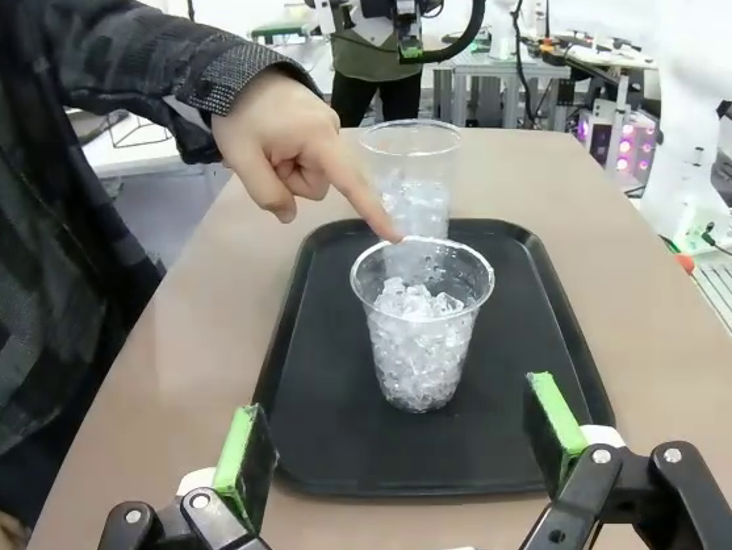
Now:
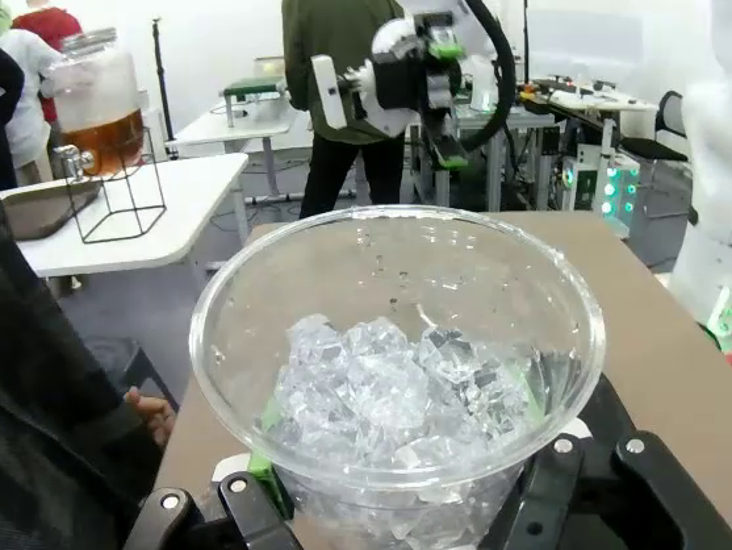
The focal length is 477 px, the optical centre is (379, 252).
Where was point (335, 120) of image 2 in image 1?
[326, 27]
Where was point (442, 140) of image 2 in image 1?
[409, 39]
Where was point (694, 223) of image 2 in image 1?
[661, 143]
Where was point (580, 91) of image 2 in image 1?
[596, 47]
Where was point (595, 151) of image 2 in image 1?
[611, 107]
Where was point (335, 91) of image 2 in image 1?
[327, 4]
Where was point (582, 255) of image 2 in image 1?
[550, 162]
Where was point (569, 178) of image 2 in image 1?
[585, 131]
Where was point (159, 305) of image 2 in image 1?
[183, 233]
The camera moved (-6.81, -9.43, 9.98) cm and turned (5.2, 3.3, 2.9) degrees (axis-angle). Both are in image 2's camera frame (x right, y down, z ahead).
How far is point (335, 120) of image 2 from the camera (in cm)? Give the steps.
Match in image 1: (326, 27)
Lens distortion: too large to triangulate
Estimated depth ≈ 49.2 cm
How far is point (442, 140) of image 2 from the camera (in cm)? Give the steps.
Match in image 1: (409, 39)
Lens distortion: too large to triangulate
Estimated depth ≈ 42.8 cm
